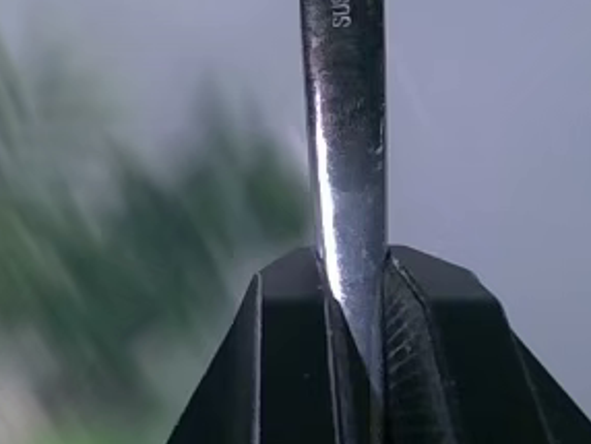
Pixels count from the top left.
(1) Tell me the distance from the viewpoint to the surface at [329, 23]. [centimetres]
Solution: 10.3cm.
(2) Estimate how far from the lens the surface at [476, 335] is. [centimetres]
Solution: 7.5cm.
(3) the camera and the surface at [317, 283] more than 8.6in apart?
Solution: Nope.
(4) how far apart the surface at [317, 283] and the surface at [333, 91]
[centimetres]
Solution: 2.7cm.
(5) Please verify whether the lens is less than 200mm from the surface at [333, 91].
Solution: Yep.
